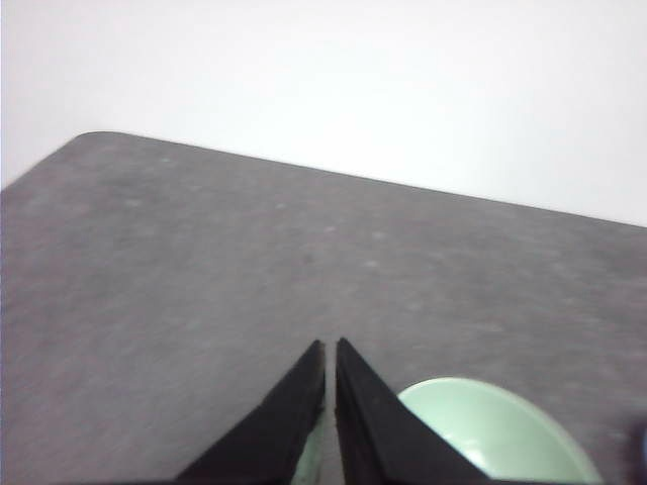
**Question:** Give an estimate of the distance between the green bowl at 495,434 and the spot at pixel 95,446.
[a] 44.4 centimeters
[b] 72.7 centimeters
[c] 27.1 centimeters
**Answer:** c

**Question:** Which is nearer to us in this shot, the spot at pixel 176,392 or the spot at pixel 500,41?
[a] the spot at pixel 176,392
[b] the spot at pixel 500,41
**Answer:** a

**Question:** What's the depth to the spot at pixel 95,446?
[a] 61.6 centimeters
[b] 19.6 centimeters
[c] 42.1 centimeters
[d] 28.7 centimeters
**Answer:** d

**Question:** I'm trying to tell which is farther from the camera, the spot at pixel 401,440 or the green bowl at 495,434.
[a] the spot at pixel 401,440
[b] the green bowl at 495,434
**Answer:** b

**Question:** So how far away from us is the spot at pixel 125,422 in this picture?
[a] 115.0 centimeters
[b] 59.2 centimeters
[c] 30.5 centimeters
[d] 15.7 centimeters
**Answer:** c

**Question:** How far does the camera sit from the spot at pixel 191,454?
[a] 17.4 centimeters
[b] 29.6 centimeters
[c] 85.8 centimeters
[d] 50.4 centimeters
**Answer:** b

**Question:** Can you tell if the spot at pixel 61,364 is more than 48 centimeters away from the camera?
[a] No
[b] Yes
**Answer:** a

